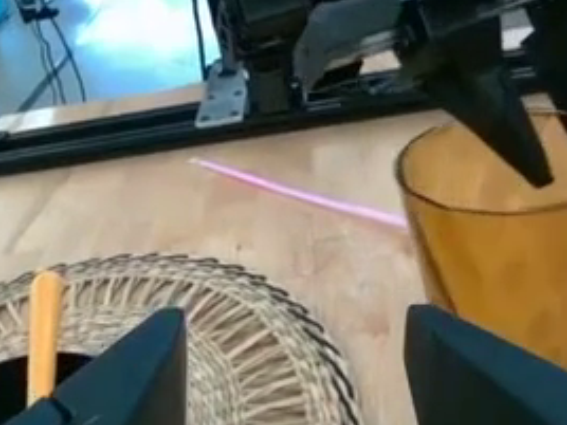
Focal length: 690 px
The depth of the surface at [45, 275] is 38 cm.
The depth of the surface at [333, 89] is 72 cm.
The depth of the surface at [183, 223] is 59 cm.
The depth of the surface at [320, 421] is 38 cm.
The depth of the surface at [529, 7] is 32 cm.
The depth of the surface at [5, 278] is 56 cm.
